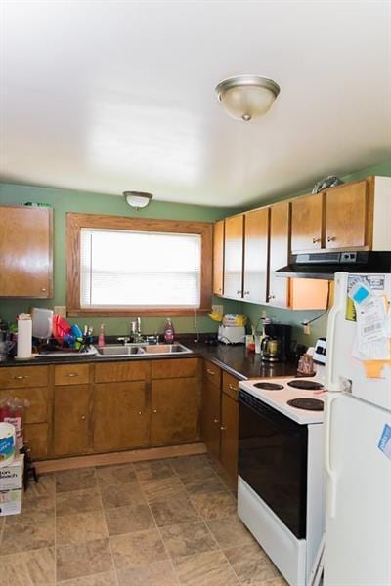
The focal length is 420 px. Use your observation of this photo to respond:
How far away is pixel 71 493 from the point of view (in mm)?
3000

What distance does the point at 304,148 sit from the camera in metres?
2.46

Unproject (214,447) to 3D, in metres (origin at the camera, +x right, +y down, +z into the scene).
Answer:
(0.15, 1.26, 3.38)

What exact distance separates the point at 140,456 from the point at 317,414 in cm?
201

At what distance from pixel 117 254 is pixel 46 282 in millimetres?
796

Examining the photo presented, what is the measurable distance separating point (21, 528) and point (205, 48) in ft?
9.15

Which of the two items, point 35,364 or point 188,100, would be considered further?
point 35,364

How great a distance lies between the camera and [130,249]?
13.5 ft

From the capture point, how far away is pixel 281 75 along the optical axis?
1.61 m

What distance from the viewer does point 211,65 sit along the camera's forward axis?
155 centimetres

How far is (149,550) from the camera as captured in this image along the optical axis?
2400mm

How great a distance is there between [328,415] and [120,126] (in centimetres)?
171

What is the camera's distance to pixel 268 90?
66.1 inches

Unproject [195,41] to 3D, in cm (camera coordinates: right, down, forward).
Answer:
(0, -85, 140)

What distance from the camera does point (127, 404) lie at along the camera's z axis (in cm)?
350

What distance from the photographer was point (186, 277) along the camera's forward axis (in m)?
4.33

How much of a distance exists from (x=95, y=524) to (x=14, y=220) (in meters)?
2.37

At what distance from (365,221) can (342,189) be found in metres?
0.28

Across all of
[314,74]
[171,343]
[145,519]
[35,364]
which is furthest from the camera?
[171,343]

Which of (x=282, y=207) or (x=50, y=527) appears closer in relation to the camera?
(x=50, y=527)

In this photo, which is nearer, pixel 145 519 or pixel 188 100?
pixel 188 100

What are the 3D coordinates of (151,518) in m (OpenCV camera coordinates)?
(-0.29, 1.47, 2.72)

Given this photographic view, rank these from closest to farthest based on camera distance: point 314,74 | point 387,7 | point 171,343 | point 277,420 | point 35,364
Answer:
point 387,7 → point 314,74 → point 277,420 → point 35,364 → point 171,343
